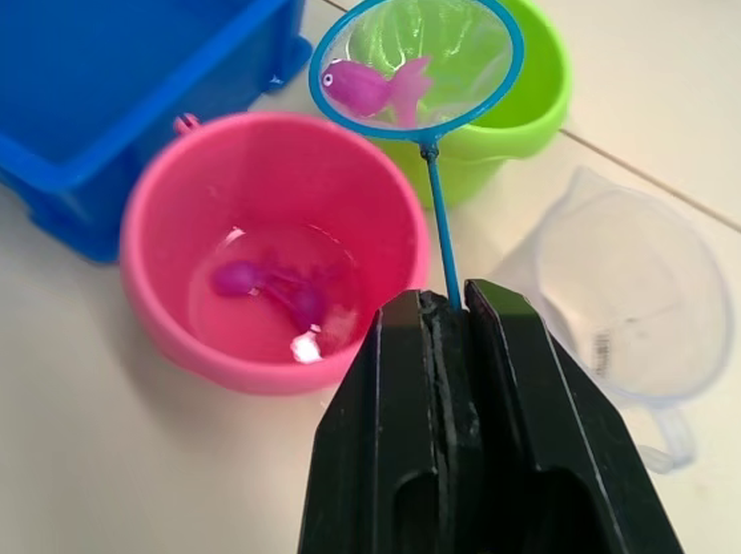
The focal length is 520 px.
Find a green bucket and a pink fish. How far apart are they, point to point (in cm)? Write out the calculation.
Green bucket: at (480, 153), depth ~ 22.4 cm
Pink fish: at (354, 84), depth ~ 18.5 cm
Offset in the image plane ~ 5.2 cm
Depth offset = 22.4 - 18.5 = 3.9 cm
Distance = sqrt(offset in the image plane**2 + depth offset**2) = sqrt(5.2**2 + 3.9**2) = 6.5 cm
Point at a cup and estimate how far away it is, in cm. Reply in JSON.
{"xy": [289, 190], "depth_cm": 23.4}
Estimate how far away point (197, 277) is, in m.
0.232
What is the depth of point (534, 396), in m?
0.061
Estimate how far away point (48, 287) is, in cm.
21.5
